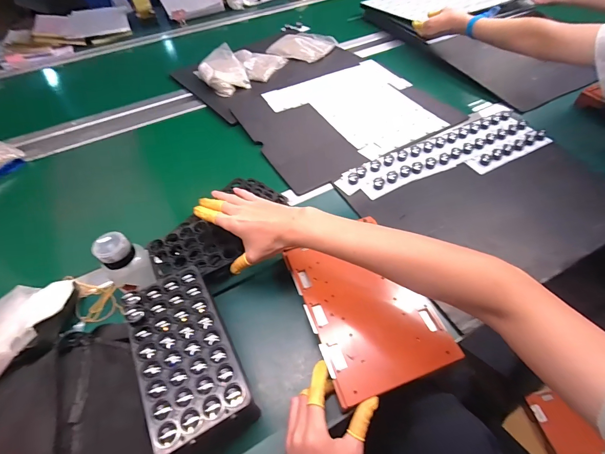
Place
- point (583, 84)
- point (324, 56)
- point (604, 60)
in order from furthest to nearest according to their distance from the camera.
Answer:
point (324, 56)
point (583, 84)
point (604, 60)

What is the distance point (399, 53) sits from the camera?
0.962m

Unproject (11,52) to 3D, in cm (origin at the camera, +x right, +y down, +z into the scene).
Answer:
(-96.1, -57.7, 103.9)

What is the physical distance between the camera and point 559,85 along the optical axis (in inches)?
31.17

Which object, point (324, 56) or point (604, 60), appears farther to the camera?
point (324, 56)

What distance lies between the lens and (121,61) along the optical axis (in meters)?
1.137

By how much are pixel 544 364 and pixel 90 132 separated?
3.247 feet

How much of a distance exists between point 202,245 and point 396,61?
0.845m

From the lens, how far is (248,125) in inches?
31.43

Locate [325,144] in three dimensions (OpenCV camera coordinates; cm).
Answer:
(5.5, -19.5, 74.5)

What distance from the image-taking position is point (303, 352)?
44.5 cm

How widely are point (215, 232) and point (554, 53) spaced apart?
0.823 meters

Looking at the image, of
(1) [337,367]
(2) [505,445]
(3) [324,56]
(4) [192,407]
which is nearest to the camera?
(4) [192,407]

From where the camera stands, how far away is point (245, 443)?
1.281 ft

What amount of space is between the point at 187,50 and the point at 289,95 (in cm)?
64.5

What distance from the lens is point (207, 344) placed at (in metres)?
0.373

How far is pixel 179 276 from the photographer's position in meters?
0.429

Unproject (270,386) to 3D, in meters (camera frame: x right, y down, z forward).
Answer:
(-0.043, 0.213, 0.421)

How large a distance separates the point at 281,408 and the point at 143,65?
126.8 centimetres

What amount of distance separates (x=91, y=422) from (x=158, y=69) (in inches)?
47.51

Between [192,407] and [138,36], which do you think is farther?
[138,36]

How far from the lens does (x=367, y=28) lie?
1.078 m
